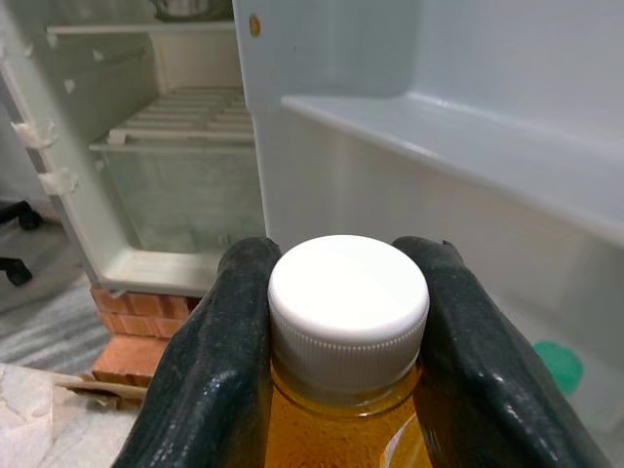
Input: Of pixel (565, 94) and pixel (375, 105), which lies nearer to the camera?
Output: Pixel (565, 94).
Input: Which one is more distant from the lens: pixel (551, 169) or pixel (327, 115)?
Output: Pixel (327, 115).
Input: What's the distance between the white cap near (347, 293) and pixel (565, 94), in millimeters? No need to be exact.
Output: 217 mm.
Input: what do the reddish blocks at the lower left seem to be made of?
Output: they look like they're made of fired clay brick.
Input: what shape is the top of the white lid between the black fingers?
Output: round and flat
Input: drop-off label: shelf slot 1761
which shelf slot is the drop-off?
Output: slot 1761
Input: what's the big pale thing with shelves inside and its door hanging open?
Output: a fridge
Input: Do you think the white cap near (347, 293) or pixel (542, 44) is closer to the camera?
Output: The white cap near (347, 293).
